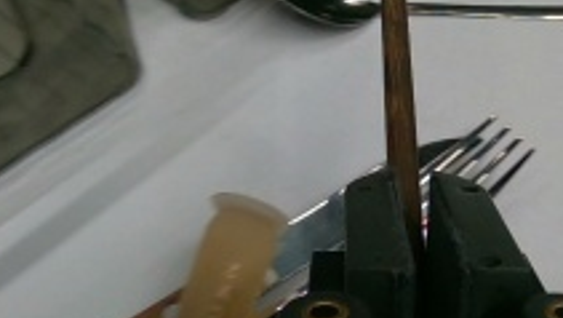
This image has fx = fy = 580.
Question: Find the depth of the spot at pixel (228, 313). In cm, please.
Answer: 13.6

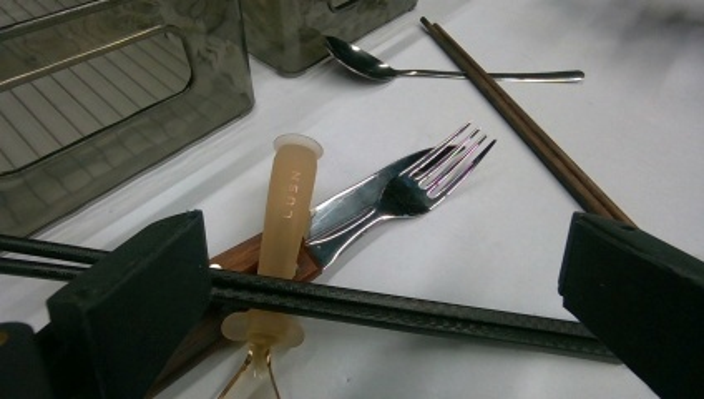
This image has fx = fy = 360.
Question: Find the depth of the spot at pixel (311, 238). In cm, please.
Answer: 15.5

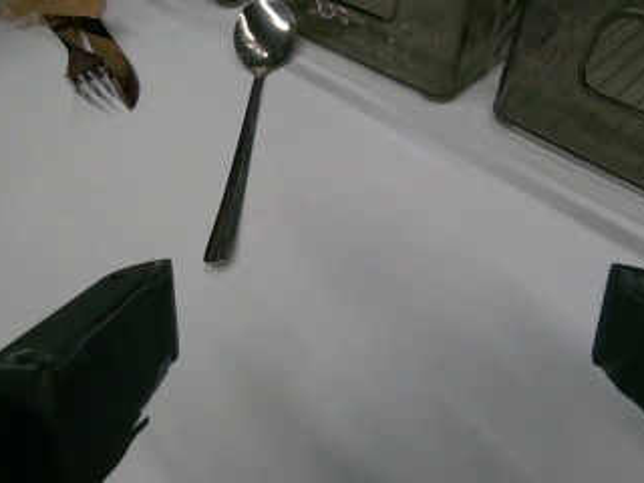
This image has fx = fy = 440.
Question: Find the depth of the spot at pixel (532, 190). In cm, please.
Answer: 17.8

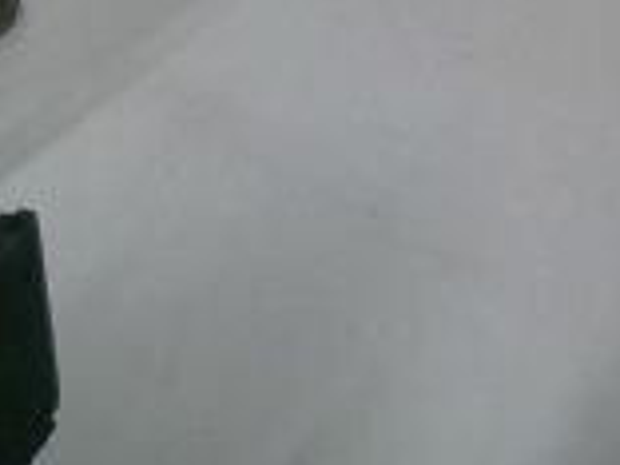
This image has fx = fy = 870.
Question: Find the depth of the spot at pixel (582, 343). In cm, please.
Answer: 15.3

